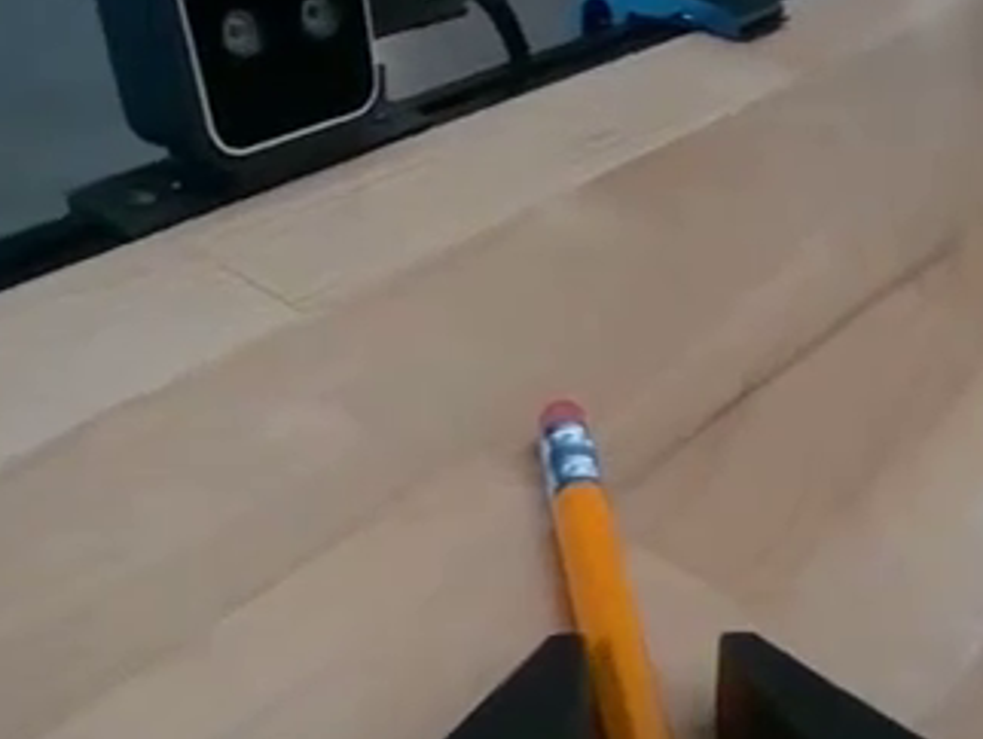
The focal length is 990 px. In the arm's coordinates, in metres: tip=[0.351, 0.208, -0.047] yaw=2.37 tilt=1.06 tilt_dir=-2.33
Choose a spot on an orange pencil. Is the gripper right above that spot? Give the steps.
Orange pencil: pixel (624, 670)
Spot straight below the gripper: (646, 675)
Error right in the image ≈ -0.003 m
Error up in the image ≈ -0.004 m
Image right, in the arm's axes = (cos(yaw), sin(yaw)) = (cos(2.37), sin(2.37)) = (-0.717, 0.697)
Image up, in the arm's axes = (-sin(yaw), cos(yaw)) = (-0.697, -0.717)
Move = error right * image right + error up * image up = -0.003 * (-0.717, 0.697) + (-0.004) * (-0.697, -0.717) = (0.005, 0.001) m
Goal = tip + move = (0.351, 0.208) + (0.005, 0.001) = (0.356, 0.209) m
Length of the move = sqrt(0.005^2 + 0.001^2) = 0.005 m
Lined up (within 0.02 m)? 0.005 < 0.02, so yes
